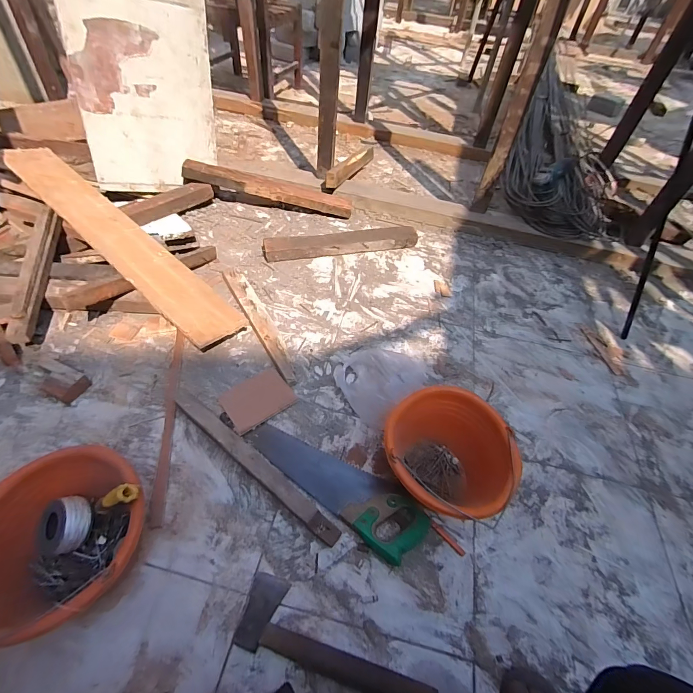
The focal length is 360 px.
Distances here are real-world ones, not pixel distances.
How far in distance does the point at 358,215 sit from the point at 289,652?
1.354 m

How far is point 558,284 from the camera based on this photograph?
1279 mm

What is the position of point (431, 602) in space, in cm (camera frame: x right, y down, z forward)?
(15.2, 45.6, 65.4)

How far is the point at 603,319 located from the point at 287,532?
1.134 metres

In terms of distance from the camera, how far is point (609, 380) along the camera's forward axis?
1.000 m

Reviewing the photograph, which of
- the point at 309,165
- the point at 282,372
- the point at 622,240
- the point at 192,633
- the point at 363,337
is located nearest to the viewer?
the point at 192,633

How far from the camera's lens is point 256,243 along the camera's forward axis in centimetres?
129.8

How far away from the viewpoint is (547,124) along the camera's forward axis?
2.151 m

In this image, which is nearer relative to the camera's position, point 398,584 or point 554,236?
point 398,584

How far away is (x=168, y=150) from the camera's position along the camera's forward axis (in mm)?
1313

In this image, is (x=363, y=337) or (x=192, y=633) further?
(x=363, y=337)

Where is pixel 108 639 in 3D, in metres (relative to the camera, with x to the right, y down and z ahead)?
(-0.386, 0.475, 0.596)

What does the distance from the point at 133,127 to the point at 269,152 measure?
65.8 cm

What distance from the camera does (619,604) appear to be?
0.662 metres

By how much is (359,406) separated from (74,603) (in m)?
0.576

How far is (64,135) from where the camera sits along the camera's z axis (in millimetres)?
1558

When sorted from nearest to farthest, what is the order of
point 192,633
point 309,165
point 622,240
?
point 192,633 → point 622,240 → point 309,165

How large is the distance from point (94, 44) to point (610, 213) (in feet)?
6.210

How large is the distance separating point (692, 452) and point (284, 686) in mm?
1001

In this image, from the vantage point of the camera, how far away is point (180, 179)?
1373 millimetres

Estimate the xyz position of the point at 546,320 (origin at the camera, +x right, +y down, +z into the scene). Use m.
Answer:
(0.638, -0.084, 1.165)

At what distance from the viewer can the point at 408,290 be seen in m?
1.206
